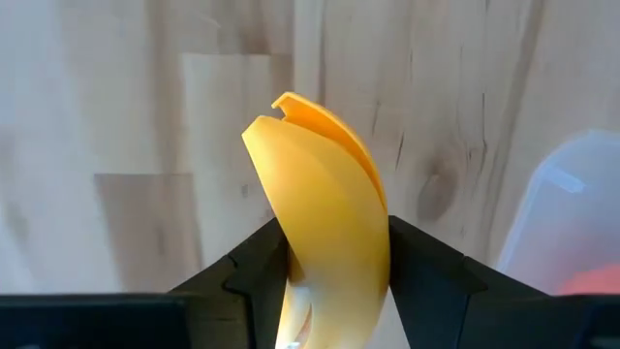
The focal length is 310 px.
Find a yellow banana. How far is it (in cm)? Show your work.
Position in the image: (315, 166)
Opposite edges: (282, 226), (385, 210)
Size in pixels = √((385 − 282)² + (226 − 210)²) = 104 px
Physical size ≈ 3.0 cm
Distance = focal length × physical size / size in pixels = 310 × 3.0 / 104 = 8.9 cm
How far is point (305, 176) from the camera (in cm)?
8.4
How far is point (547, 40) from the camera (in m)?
0.115
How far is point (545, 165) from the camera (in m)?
0.134
